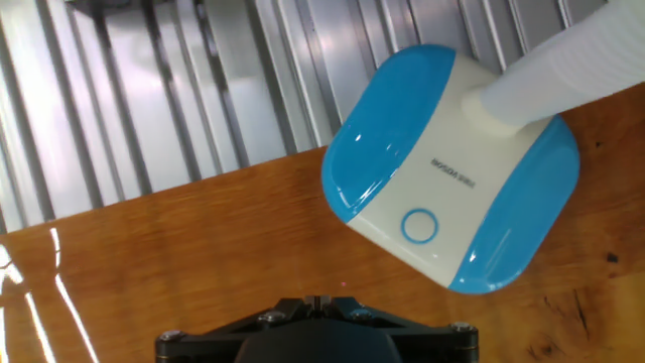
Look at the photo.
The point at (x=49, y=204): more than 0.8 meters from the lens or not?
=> No
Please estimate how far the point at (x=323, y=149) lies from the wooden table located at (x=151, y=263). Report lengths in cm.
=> 15.3 centimeters
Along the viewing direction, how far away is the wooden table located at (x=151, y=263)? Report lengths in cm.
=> 34.0 centimeters
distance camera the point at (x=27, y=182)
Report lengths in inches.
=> 13.5 inches
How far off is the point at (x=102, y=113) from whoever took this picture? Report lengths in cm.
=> 34.5 centimeters
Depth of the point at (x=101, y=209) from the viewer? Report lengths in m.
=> 0.341 meters
